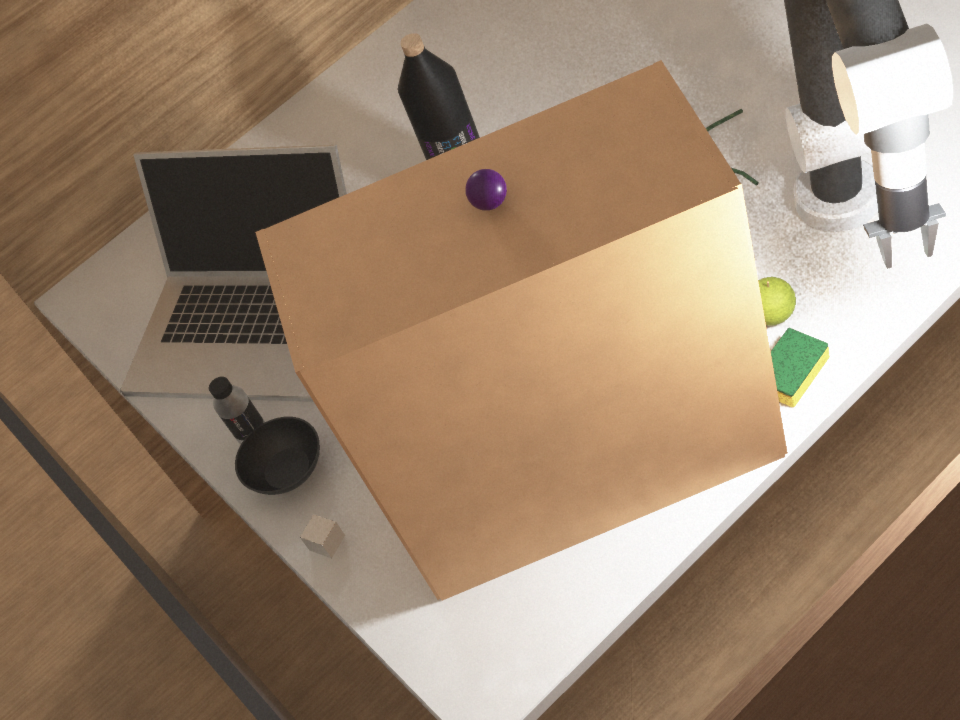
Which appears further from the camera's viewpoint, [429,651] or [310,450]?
[310,450]

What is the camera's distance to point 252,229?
7.058 feet

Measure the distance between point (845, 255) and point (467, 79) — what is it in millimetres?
751

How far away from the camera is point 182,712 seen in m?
2.594

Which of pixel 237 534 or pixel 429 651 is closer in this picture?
pixel 429 651

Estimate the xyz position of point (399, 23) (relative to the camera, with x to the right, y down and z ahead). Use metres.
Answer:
(-0.143, -0.598, 2.495)

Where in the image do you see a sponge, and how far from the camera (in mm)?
(797, 364), 1805 mm

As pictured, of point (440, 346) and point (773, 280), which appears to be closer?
point (440, 346)

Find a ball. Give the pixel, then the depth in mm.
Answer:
(486, 189), 1424 mm

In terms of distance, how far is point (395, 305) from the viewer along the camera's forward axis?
1412 mm

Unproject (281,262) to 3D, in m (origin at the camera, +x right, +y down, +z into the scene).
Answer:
(-0.211, -0.104, 1.492)

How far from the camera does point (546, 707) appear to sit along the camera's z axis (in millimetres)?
1676

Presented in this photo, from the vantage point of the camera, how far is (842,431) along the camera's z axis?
8.459 feet

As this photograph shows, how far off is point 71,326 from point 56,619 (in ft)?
2.660

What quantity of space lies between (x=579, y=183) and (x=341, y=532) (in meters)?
0.651

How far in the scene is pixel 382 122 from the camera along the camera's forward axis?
234.8 cm

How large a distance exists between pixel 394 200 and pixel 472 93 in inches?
34.48

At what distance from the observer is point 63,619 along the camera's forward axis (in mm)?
2793

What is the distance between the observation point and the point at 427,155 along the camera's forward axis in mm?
2091
